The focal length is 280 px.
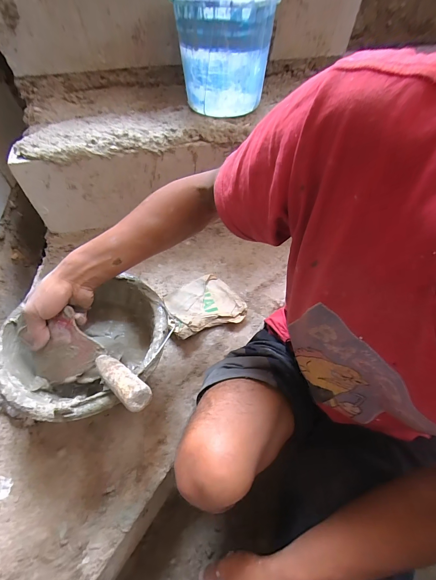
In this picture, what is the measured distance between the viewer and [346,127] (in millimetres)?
193

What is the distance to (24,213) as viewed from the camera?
0.960 metres

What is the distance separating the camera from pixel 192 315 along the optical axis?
2.043 feet

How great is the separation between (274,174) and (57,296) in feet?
1.128

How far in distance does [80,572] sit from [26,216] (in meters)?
0.994

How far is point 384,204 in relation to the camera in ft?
0.654

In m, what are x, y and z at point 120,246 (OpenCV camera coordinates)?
(-0.148, -0.066, 0.423)

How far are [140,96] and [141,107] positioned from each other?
49 millimetres

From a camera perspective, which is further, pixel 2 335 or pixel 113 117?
pixel 113 117

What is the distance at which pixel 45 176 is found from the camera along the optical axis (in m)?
0.601

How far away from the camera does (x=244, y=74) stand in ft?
1.859

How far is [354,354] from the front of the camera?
0.306 meters

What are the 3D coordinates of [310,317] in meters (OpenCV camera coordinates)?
(0.104, 0.031, 0.311)

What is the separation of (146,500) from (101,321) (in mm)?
316

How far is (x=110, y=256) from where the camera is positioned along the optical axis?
0.424m

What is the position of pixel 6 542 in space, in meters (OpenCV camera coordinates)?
(-0.308, 0.368, 0.405)

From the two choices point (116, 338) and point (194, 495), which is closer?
point (194, 495)

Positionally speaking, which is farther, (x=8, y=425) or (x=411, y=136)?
(x=8, y=425)

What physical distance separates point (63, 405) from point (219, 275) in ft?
1.487

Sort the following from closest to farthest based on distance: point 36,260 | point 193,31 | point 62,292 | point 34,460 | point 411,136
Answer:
1. point 411,136
2. point 62,292
3. point 34,460
4. point 193,31
5. point 36,260

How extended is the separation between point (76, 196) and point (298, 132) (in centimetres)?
59.5

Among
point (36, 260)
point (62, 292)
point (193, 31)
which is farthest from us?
point (36, 260)

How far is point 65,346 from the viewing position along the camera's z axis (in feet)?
1.419
